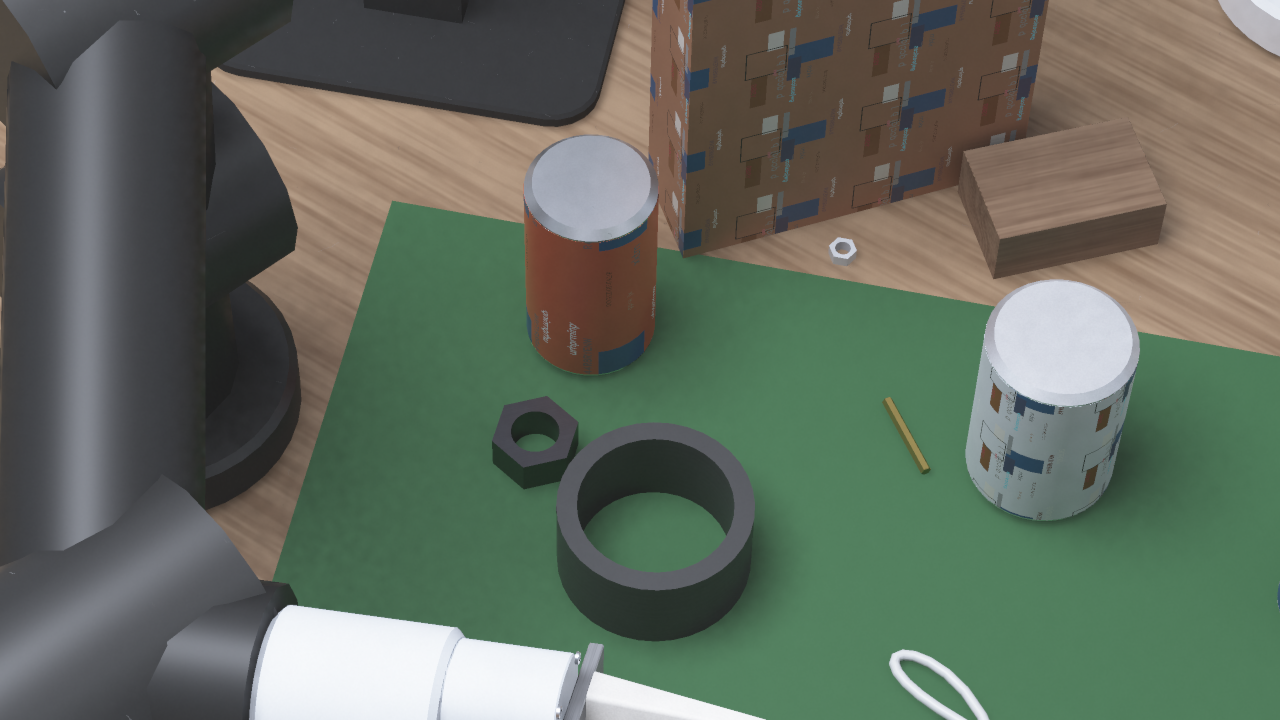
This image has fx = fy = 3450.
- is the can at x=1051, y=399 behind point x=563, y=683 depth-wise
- yep
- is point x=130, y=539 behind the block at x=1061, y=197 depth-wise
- nope
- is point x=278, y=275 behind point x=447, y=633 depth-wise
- yep
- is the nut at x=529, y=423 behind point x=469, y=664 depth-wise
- yep
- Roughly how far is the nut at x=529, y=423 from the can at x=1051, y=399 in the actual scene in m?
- roughly 0.27m
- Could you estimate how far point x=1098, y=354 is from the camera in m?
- roughly 1.64m
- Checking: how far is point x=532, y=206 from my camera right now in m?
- roughly 1.67m
